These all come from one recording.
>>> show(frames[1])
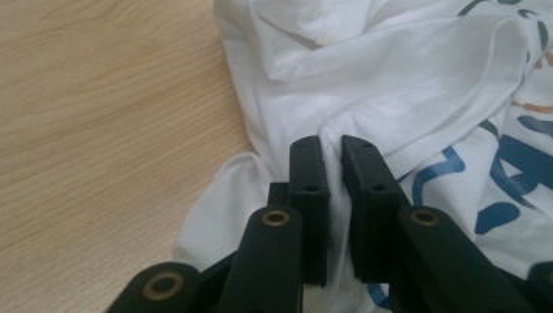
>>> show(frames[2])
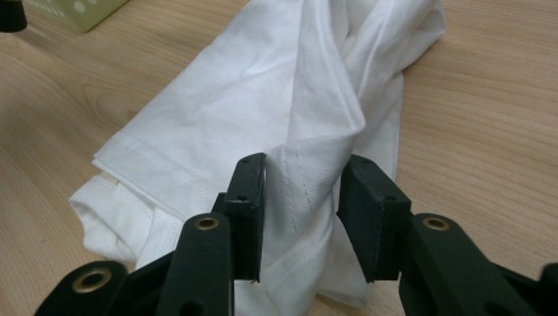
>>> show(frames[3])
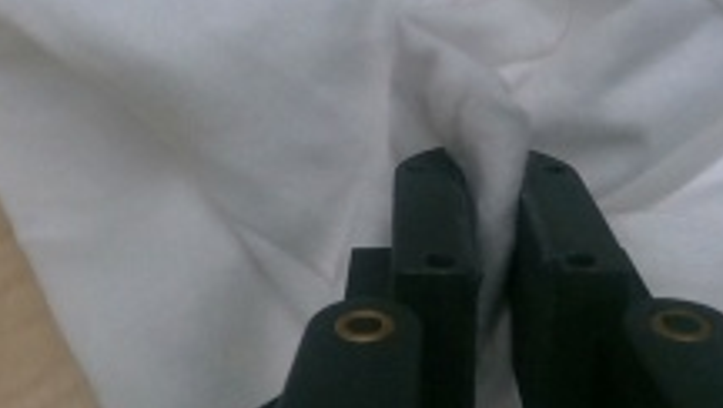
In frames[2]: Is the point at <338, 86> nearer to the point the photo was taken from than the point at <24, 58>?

Yes.

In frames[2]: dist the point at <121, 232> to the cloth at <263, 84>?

Somewhere around 0.105 m.

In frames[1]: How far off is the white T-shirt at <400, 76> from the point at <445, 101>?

0.022 m

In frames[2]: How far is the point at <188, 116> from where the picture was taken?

0.168 m from the camera.

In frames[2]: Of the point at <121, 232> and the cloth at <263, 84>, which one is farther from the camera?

The cloth at <263, 84>, by depth.

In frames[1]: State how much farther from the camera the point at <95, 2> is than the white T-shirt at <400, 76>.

0.027 m more distance.

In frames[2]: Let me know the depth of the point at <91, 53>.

Depth: 0.269 m.

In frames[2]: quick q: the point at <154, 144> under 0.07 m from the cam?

No.

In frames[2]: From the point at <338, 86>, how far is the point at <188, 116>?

roughly 0.104 m

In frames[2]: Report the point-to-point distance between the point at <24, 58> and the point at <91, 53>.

0.084 m

